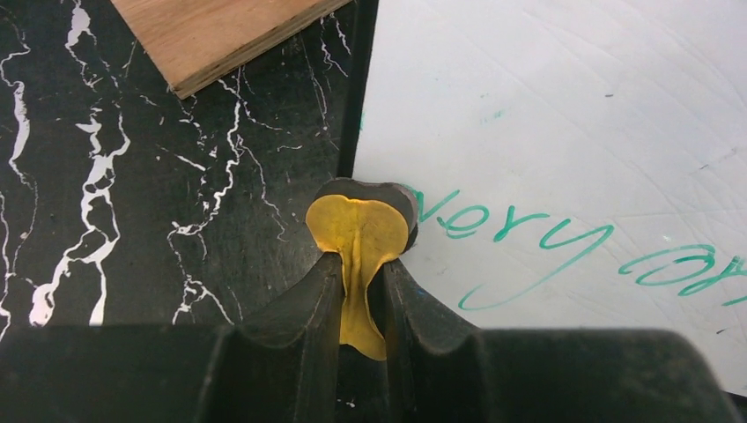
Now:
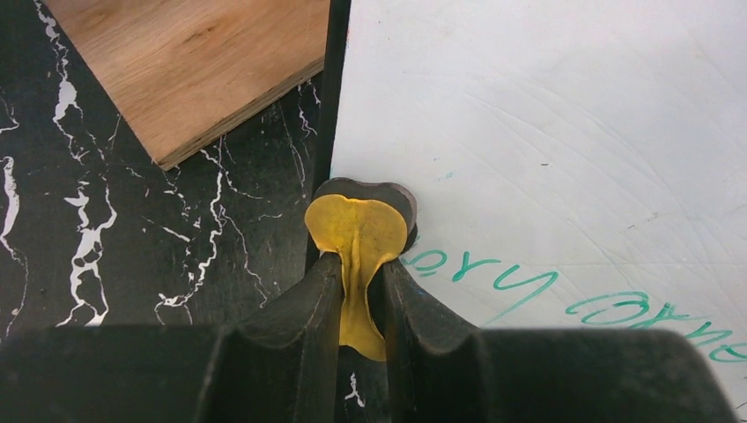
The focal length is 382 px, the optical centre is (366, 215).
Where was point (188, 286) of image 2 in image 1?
[202, 215]
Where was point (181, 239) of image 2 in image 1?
[196, 168]
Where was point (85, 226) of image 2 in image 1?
[97, 152]
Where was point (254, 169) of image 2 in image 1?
[273, 100]
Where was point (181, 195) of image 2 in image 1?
[197, 124]
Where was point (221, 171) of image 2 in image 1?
[239, 101]
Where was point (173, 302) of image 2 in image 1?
[186, 231]
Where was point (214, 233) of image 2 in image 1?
[231, 162]
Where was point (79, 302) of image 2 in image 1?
[90, 228]
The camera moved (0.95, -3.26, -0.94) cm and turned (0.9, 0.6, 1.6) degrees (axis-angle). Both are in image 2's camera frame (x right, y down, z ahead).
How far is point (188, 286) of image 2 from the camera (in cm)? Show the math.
In image 1: (202, 215)
Lens distortion: small
Corrected for the turn = (202, 215) rotated by (-0.9, -0.6, -1.6) degrees = (197, 226)
Disparity in y = 226 - 286 = -60 px
Pixels from centre = 226 - 215 = 11 px
Depth = (focal length × move down - pixels from centre × move ahead) / disparity = (382 × (-3.26) - 11 × (-0.94)) / (-60) = (-1245.32 - (-10.34)) / (-60) = -1234.98 / (-60) = 20.6 cm
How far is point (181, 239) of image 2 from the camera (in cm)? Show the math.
In image 1: (196, 168)
Lens distortion: small
Corrected for the turn = (196, 168) rotated by (-0.9, -0.6, -1.6) degrees = (190, 179)
Disparity in y = 179 - 239 = -60 px
Pixels from centre = 179 - 215 = -36 px
Depth = (focal length × move down - pixels from centre × move ahead) / disparity = (382 × (-3.26) - (-36) × (-0.94)) / (-60) = (-1245.32 - 33.84) / (-60) = -1279.16 / (-60) = 21.3 cm
